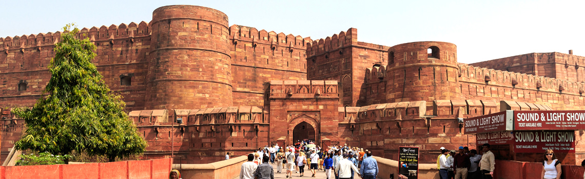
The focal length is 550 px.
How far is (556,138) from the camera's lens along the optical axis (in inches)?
420

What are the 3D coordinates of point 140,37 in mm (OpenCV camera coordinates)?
(-9373, -3251, 34219)

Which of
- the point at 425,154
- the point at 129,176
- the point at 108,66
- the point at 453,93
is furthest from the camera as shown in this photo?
the point at 108,66

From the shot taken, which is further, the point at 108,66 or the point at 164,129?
the point at 108,66

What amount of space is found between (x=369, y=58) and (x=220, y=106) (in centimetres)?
903

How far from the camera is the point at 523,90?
35.4 metres

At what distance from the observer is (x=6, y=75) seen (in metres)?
37.1

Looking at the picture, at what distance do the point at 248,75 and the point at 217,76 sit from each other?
4896mm

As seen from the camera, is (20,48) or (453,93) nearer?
(453,93)

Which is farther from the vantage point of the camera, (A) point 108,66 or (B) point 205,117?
(A) point 108,66

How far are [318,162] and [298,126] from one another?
37.8 feet

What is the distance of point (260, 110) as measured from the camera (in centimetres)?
2555

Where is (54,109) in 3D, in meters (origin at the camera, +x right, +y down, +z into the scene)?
(-7.47, 0.62, 17.39)

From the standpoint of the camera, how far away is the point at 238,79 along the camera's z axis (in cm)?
3506

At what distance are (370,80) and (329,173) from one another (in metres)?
17.8

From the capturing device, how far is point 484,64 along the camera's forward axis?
4434 centimetres

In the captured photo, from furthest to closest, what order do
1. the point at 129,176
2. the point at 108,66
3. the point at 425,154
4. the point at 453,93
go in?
1. the point at 108,66
2. the point at 453,93
3. the point at 425,154
4. the point at 129,176

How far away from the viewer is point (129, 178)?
11.7 metres

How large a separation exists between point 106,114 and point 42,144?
3.03m

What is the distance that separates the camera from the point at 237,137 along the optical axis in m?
25.3

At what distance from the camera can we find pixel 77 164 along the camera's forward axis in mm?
10180

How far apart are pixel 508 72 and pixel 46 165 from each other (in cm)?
3074

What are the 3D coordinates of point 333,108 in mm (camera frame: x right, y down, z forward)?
(1876, 874, 25141)
